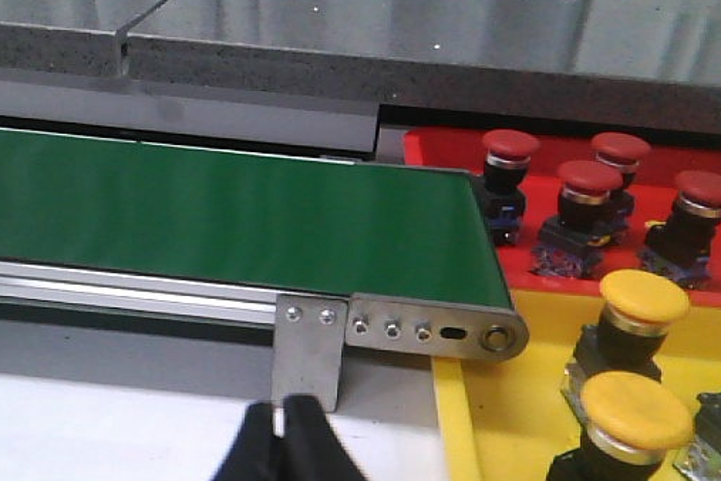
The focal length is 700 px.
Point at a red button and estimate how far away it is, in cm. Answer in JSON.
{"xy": [512, 144], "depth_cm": 47.0}
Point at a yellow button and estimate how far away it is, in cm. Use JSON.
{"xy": [629, 406], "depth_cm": 25.5}
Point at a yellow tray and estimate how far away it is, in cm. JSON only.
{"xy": [505, 420], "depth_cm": 35.3}
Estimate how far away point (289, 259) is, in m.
0.344
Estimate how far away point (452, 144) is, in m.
0.611
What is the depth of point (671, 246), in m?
0.445
